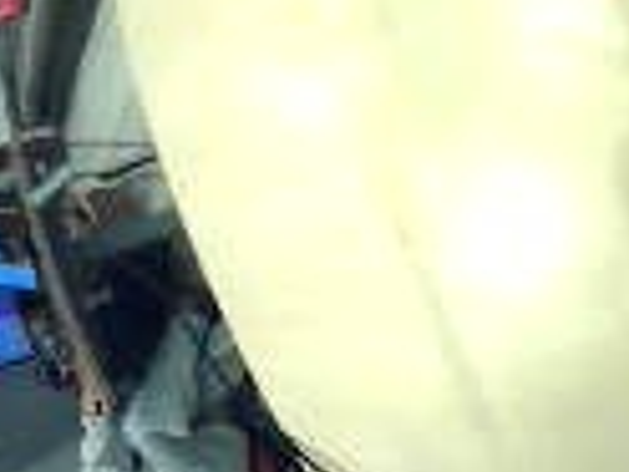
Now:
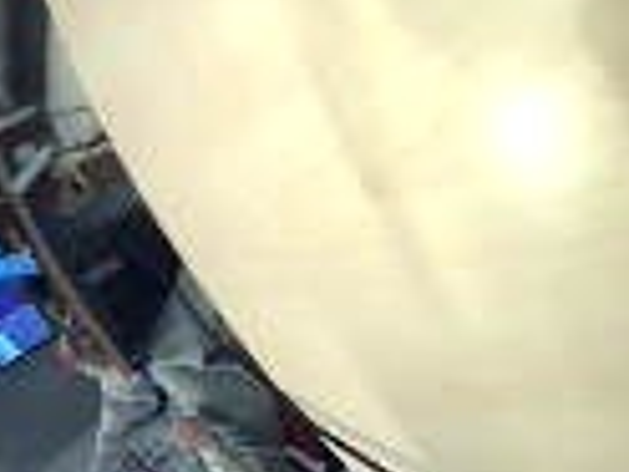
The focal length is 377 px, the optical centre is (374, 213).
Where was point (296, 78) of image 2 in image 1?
[357, 152]
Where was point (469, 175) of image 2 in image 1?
[482, 237]
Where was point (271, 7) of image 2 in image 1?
[345, 96]
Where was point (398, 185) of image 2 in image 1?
[427, 241]
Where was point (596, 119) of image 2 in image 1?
[575, 201]
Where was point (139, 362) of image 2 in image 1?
[120, 402]
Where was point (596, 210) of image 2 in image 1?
[573, 267]
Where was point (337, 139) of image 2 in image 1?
[382, 202]
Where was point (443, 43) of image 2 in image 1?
[473, 141]
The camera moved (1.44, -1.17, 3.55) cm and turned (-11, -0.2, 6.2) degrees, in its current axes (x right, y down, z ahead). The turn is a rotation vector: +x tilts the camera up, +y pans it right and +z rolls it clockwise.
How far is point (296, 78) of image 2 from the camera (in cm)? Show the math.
In image 1: (357, 152)
Lens distortion: too large to triangulate
Depth by eye ≈ 12.1 cm
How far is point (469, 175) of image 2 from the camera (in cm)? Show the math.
In image 1: (482, 237)
Lens distortion: small
Without the rotation = (482, 237) rotated by (11, 0.2, -6.2) degrees = (482, 152)
Disparity in y = 152 - 175 = -23 px
Pixels from centre = 152 - 213 = -61 px
Depth = (focal length × move down - pixels from centre × move ahead) / disparity = (377 × (-1.17) - (-61) × 3.55) / (-23) = (-441.09 - (-216.55)) / (-23) = -224.54 / (-23) = 9.8 cm
